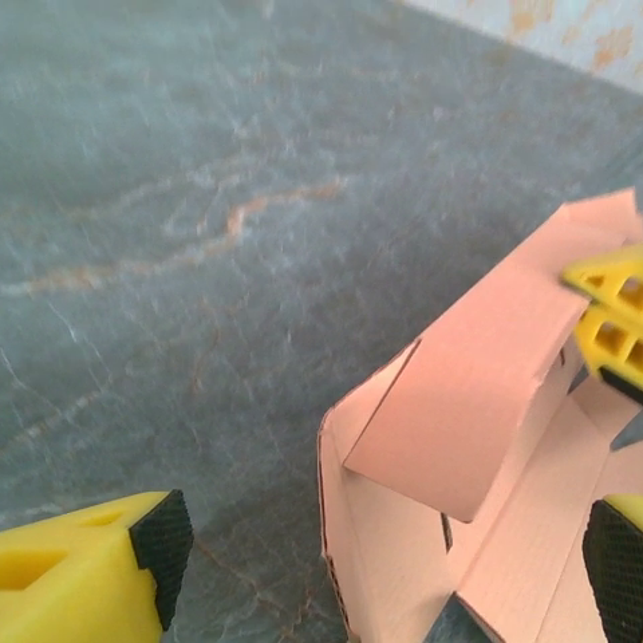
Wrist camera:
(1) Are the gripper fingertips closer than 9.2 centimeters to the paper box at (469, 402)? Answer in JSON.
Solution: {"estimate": true}
